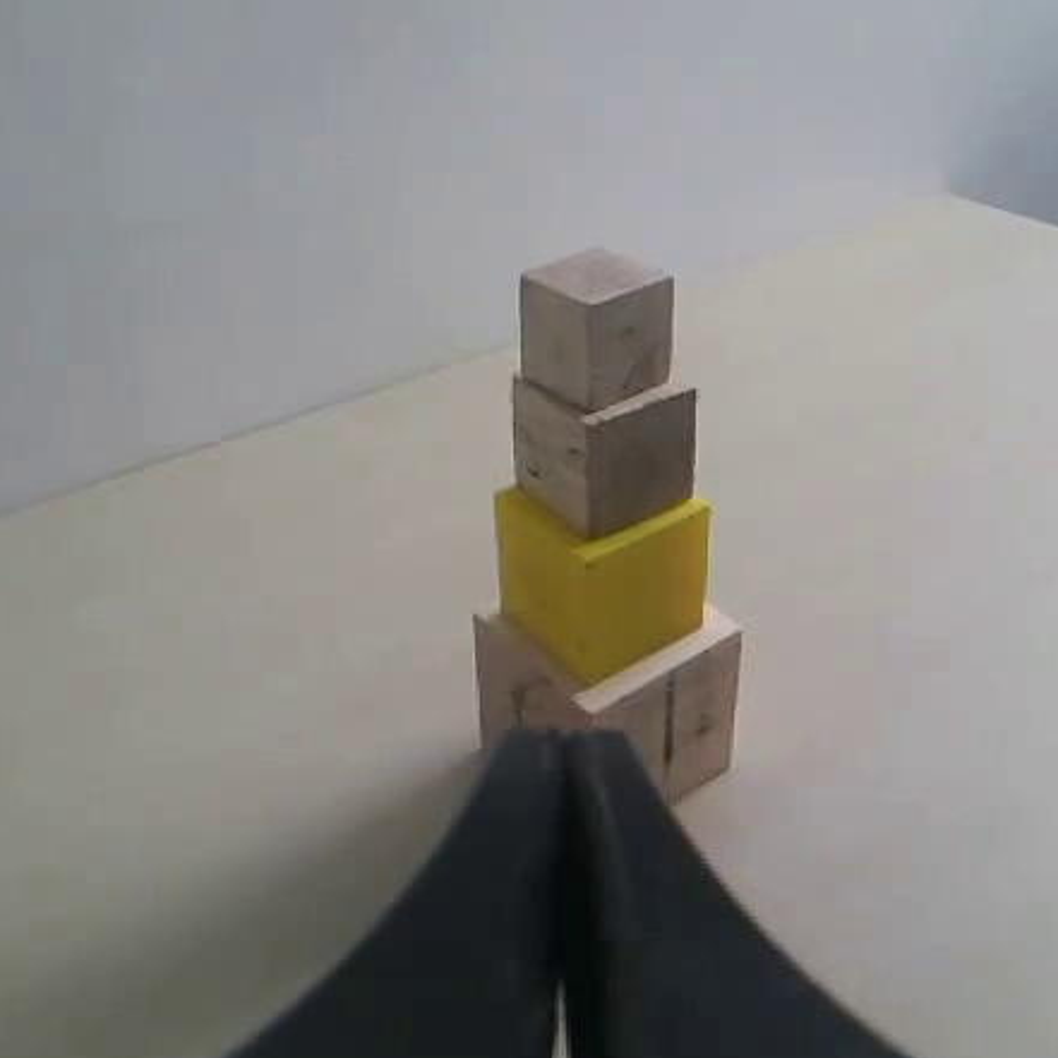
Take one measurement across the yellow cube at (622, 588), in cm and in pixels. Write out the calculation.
Actual size ~ 7.9 cm
Edge pixels: (503, 582), (704, 593)
Size in pixels = sqrt((704 - 503)**2 + (593 - 582)**2) = 201 px
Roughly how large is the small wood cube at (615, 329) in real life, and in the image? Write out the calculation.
Actual size ~ 5.2 cm
Edge pixels: (521, 329), (670, 329)
Size in pixels = 670 - 521 = 149 px
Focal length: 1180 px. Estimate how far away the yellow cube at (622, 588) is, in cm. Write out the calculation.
Depth = focal length * actual size / size in pixels = 1180 * 7.9 / 201 = 46.4 cm
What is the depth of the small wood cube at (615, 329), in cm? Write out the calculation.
Depth = focal length * actual size / size in pixels = 1180 * 5.2 / 149 = 41.2 cm
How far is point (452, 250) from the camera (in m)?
0.806
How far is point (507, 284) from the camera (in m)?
0.847
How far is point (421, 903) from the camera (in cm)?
8.3
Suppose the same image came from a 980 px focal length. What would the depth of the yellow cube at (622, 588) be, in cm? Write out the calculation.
Depth = focal length * actual size / size in pixels = 980 * 7.9 / 201 = 38.5 cm
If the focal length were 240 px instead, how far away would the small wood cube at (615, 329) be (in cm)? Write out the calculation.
Depth = focal length * actual size / size in pixels = 240 * 5.2 / 149 = 8.4 cm
